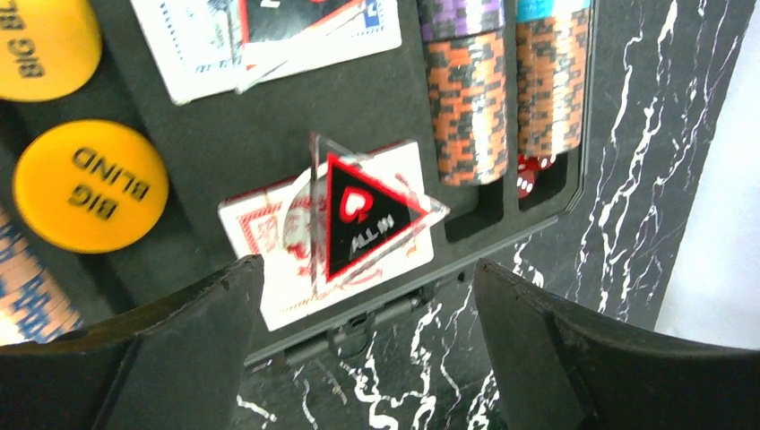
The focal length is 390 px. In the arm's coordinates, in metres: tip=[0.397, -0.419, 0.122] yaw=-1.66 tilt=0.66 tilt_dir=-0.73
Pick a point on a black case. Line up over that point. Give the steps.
Black case: at (228, 139)
Spot straight below the gripper: (351, 248)
Gap right in the picture ≈ -0.041 m
Gap up in the picture ≈ 0.046 m
Picture right, in the arm's axes = (cos(yaw), sin(yaw)) = (cos(-1.66), sin(-1.66)) = (-0.089, -0.996)
Picture up, in the arm's axes = (-sin(yaw), cos(yaw)) = (0.996, -0.089)
Move = gap right * picture right + gap up * picture up = -0.041 * (-0.089, -0.996) + 0.046 * (0.996, -0.089) = (0.049, 0.037) m
Goal = tip + move = (0.397, -0.419) + (0.049, 0.037) = (0.446, -0.382) m
Length of the move = sqrt(0.049^2 + 0.037^2) = 0.061 m
Lined up before moving (within 0.02 m)? 0.061 >= 0.02, so no
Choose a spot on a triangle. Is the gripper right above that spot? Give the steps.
Triangle: at (373, 212)
Spot straight below the gripper: (351, 248)
Gap right in the picture ≈ 0.010 m
Gap up in the picture ≈ 0.015 m
Picture right, in the arm's axes = (cos(yaw), sin(yaw)) = (cos(-1.66), sin(-1.66)) = (-0.089, -0.996)
Picture up, in the arm's axes = (-sin(yaw), cos(yaw)) = (0.996, -0.089)
Move = gap right * picture right + gap up * picture up = 0.010 * (-0.089, -0.996) + 0.015 * (0.996, -0.089) = (0.014, -0.011) m
Goal = tip + move = (0.397, -0.419) + (0.014, -0.011) = (0.411, -0.430) m
Length of the move = sqrt(0.014^2 + (-0.011)^2) = 0.018 m
Lined up (within 0.02 m)? 0.018 < 0.02, so yes
